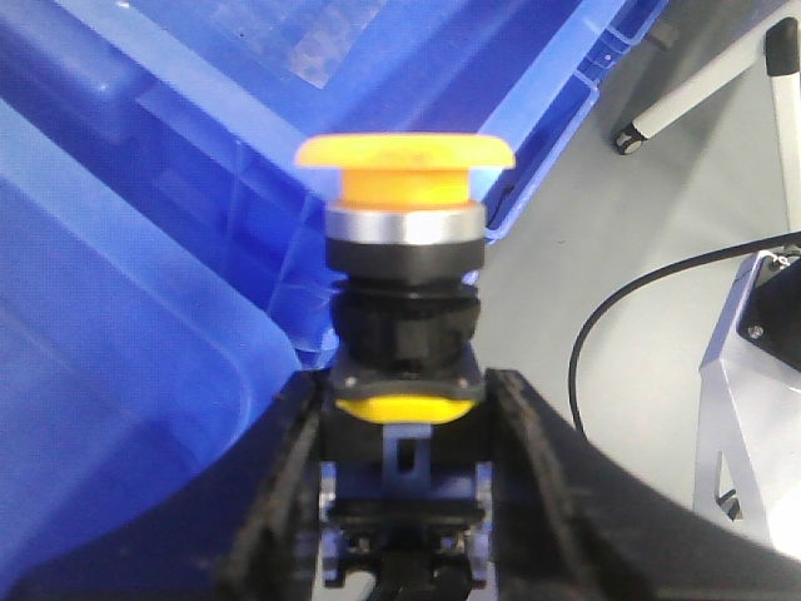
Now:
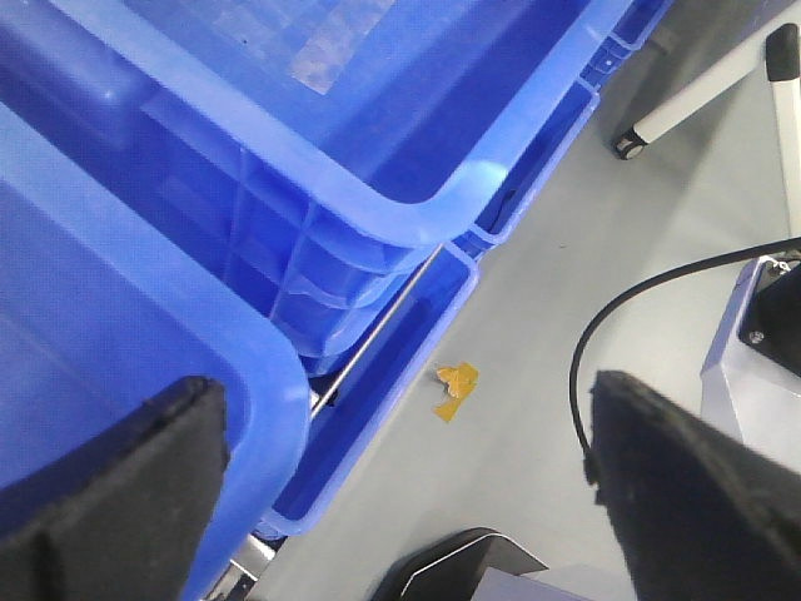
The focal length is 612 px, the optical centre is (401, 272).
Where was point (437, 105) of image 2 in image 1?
[435, 99]
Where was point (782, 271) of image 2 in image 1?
[782, 265]
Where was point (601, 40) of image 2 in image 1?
[599, 33]
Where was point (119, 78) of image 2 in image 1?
[115, 71]
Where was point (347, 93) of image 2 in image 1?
[345, 87]
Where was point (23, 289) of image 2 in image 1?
[20, 283]
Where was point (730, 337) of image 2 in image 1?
[729, 331]
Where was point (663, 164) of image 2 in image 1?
[663, 159]
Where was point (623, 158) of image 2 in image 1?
[623, 153]
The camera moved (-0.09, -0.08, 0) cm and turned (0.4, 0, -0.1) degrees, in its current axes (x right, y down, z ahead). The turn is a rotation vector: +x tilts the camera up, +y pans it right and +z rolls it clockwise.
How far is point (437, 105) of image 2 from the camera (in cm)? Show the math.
In image 1: (435, 99)
Lens distortion: small
Without the rotation = (435, 99) rotated by (-0.4, 0, 0.1) degrees = (435, 104)
Parallax in x = 435 − 437 = -2 px, too small to triangulate
Estimated depth ≈ 44.1 cm
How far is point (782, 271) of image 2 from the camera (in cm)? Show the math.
In image 1: (782, 265)
Lens distortion: small
Without the rotation = (782, 265) rotated by (-0.4, 0, 0.1) degrees = (782, 270)
Parallax in y = 270 − 271 = -1 px, too small to triangulate
Estimated depth ≈ 42.6 cm
